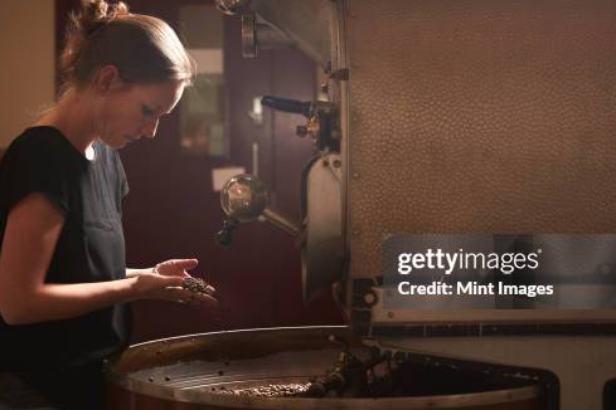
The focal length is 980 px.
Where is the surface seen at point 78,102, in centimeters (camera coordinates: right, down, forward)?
(-36, -16, 155)

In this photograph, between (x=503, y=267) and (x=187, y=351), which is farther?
(x=187, y=351)

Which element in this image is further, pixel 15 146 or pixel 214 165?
pixel 214 165

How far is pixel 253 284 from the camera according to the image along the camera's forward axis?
4.10 metres

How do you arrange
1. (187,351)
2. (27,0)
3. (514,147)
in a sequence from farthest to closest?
1. (27,0)
2. (187,351)
3. (514,147)

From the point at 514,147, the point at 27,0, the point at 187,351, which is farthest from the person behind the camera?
the point at 27,0

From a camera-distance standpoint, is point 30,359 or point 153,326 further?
point 153,326

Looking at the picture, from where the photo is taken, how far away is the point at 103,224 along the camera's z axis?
1.56m

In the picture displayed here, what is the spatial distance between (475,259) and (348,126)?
0.83 ft

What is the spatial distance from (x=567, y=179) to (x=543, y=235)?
85 mm

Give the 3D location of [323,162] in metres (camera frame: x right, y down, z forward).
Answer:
(0.02, -0.06, 1.41)

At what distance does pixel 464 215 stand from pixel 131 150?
2.89m

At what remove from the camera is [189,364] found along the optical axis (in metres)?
1.72

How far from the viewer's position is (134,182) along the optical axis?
4.08 m

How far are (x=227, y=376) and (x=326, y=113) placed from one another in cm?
56

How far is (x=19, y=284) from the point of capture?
1394 mm

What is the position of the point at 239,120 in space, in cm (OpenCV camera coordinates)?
(-28, -35, 406)

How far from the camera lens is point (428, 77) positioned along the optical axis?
1.34 metres

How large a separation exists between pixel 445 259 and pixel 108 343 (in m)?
0.56

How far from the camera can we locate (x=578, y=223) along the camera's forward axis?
4.43 ft

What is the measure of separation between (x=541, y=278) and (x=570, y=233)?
7cm

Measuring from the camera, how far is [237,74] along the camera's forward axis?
405 cm

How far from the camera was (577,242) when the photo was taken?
4.44 feet
